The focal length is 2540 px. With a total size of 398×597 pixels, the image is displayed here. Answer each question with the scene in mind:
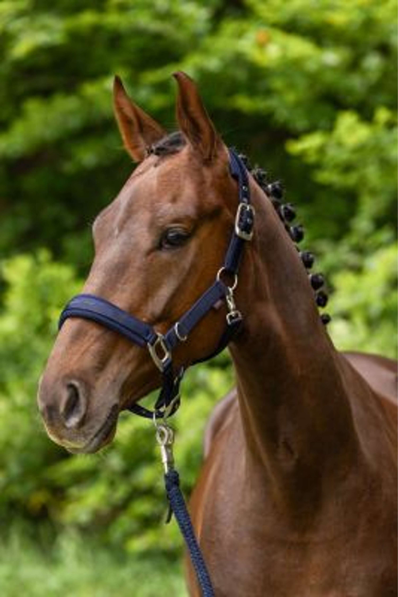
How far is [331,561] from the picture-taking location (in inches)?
253

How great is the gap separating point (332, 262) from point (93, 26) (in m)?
3.52

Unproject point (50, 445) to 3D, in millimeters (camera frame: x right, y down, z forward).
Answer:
(-878, 870, 15023)

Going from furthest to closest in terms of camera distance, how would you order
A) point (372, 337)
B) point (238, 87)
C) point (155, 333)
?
point (238, 87), point (372, 337), point (155, 333)

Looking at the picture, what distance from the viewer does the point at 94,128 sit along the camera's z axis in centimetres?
1791

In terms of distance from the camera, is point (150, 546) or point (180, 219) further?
point (150, 546)

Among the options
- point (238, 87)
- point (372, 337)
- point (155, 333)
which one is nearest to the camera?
point (155, 333)

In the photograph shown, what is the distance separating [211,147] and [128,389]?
683 millimetres

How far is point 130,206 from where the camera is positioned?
5.95m

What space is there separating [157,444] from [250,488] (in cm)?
570

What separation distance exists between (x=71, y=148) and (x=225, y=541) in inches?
431

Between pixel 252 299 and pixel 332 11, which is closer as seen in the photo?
pixel 252 299

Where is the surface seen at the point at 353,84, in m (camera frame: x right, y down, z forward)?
(0.89, -1.23, 14.64)

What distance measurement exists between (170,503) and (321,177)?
302 inches

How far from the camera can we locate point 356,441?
664 centimetres

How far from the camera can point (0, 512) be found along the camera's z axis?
15680 mm

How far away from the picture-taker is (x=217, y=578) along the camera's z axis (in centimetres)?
664

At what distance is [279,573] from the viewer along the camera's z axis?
6.48 m

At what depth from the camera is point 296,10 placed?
14.2 meters

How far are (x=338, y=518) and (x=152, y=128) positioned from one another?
1147 millimetres

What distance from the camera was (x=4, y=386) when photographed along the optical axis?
15.3 m

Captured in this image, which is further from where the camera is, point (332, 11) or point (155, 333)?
point (332, 11)

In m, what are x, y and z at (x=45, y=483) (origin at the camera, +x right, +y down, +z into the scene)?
(-0.93, 1.11, 15.34)
